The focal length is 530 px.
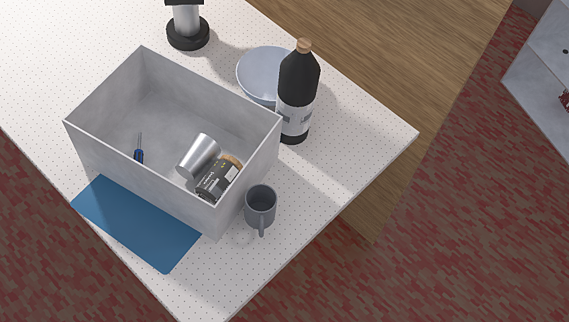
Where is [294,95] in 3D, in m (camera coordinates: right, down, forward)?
(0.021, -0.141, 1.148)

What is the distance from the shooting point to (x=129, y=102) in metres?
1.298

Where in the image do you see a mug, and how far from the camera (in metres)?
[260, 202], 1.221 metres

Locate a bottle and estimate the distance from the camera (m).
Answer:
[297,92], 1.137 m

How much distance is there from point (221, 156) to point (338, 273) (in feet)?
3.404

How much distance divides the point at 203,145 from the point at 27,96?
0.489 m

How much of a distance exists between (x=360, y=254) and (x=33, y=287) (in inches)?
50.11

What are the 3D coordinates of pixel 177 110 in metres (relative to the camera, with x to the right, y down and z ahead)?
(-0.269, -0.127, 1.339)

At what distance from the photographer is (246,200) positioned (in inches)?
45.73

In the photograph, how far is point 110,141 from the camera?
127.6cm

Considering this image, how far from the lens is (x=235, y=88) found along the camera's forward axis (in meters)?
1.394

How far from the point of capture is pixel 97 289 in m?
2.024

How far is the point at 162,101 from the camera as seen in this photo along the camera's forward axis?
134.9 centimetres

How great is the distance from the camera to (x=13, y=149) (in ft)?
7.584

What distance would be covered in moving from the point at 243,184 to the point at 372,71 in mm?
620

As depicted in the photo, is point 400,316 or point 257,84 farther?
point 400,316

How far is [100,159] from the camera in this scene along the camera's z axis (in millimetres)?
1159

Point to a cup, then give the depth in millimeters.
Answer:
[197, 156], 1198 millimeters

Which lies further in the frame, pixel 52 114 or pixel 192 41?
pixel 192 41

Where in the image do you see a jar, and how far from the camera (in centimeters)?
(218,178), 117.1 centimeters

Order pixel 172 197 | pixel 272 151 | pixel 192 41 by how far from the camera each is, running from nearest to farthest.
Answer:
1. pixel 172 197
2. pixel 272 151
3. pixel 192 41
